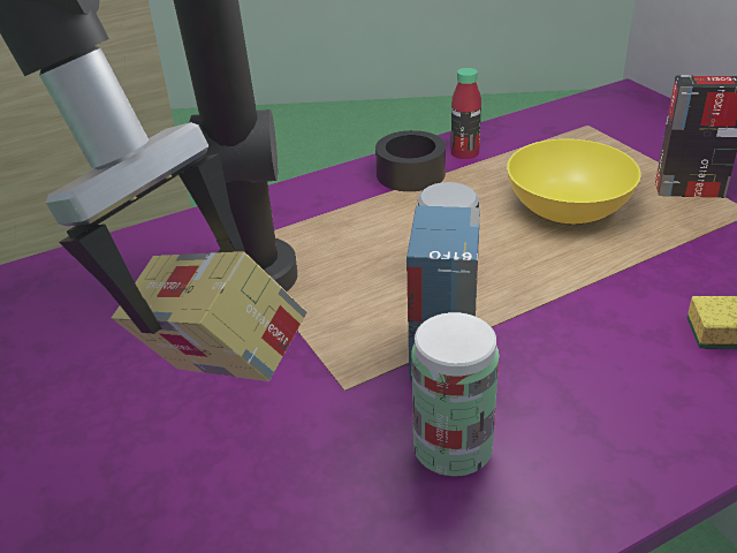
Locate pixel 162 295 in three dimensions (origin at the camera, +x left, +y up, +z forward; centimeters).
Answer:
(15.8, -1.5, 61.3)

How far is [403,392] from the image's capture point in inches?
33.85

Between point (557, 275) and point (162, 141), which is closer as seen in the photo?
point (162, 141)

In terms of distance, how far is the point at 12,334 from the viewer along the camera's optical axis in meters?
0.970

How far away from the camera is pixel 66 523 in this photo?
743 millimetres

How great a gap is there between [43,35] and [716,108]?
34.19 inches

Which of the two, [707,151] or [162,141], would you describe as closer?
[162,141]

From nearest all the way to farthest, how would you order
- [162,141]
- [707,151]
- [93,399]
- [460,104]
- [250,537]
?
1. [162,141]
2. [250,537]
3. [93,399]
4. [707,151]
5. [460,104]

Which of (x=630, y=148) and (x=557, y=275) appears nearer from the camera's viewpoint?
(x=557, y=275)

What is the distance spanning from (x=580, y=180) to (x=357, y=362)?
484mm

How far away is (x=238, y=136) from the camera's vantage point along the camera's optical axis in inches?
34.43

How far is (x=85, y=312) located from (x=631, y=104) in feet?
3.195

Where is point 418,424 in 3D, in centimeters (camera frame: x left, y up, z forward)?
(-4.7, -13.8, 74.6)

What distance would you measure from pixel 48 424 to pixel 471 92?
75.2cm

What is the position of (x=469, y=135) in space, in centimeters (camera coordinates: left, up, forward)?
(-15.7, 22.0, 124.6)

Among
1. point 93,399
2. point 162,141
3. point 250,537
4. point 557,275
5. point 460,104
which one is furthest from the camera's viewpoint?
point 460,104

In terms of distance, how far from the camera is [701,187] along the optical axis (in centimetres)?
113.3

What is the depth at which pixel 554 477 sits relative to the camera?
2.491 ft

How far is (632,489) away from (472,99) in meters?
0.667

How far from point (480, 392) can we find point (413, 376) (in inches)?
2.43

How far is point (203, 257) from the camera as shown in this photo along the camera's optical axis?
0.614 meters

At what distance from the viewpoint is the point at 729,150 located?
1094 millimetres

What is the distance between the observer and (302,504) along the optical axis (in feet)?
2.455
